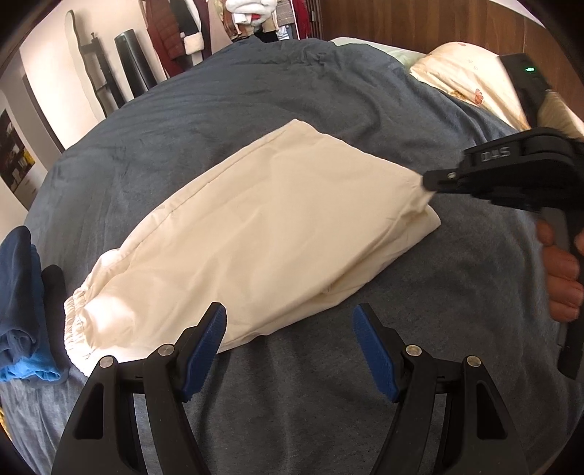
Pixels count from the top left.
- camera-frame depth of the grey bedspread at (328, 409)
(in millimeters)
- 126 millimeters
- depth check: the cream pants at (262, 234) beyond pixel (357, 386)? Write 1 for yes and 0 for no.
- 1
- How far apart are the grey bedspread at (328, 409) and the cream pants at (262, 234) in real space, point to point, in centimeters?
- 15.2 centimeters
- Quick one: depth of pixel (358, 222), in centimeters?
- 17.8 centimeters
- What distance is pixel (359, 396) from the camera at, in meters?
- 0.128 meters
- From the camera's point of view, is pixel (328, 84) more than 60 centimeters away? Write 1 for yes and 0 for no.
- 0
